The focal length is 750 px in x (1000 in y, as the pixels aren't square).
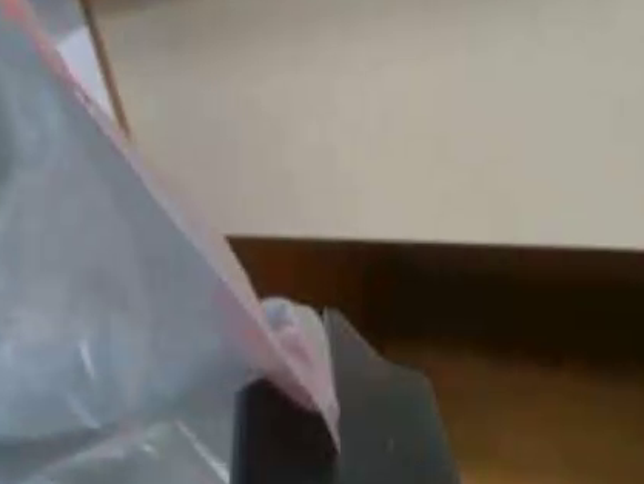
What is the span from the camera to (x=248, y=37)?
47.9cm

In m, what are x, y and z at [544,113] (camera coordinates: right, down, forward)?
(0.116, -0.050, 0.405)

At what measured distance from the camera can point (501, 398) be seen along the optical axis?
2.254 ft

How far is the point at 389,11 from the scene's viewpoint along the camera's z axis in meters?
0.424

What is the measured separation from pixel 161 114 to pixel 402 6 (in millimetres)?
211

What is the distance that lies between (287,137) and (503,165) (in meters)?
0.144

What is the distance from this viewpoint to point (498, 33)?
0.399 meters

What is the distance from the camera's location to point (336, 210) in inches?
20.07

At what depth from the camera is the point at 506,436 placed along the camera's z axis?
2.138 ft

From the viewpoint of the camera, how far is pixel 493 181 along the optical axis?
440 millimetres

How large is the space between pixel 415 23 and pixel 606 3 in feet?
0.324

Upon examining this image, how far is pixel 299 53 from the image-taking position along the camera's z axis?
466 millimetres

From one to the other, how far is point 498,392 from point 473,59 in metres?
0.339

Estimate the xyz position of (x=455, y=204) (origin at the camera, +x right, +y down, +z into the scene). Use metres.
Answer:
(0.079, -0.017, 0.461)

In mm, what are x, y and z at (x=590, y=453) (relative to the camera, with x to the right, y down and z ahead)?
(214, 128, 613)

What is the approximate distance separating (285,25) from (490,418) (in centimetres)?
34.7

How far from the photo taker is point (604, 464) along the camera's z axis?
60.2 centimetres
